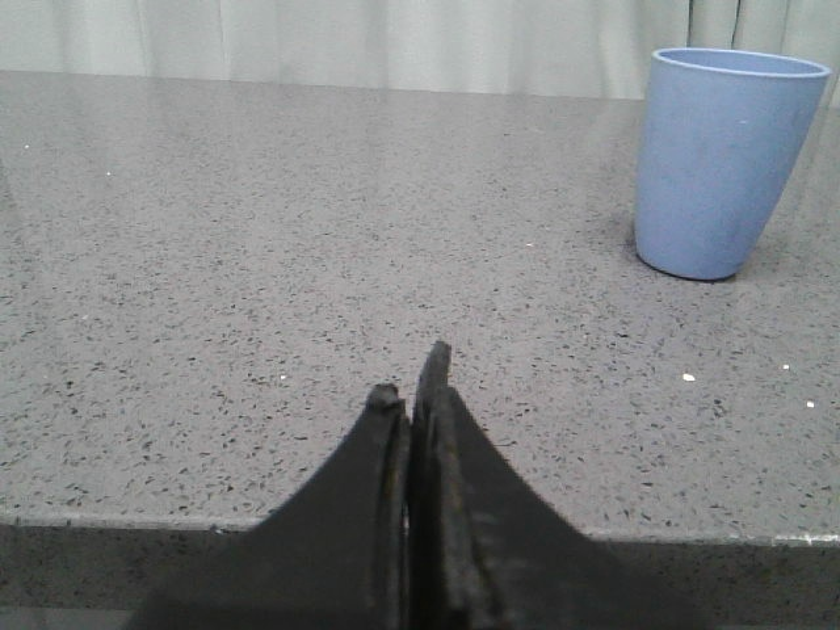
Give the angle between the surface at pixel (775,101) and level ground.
About 84°.

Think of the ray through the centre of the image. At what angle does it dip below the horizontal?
About 30°.

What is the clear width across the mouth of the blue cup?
About 8 centimeters.

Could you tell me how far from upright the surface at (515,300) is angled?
About 90°.

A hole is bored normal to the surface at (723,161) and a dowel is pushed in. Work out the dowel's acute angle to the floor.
About 8°.

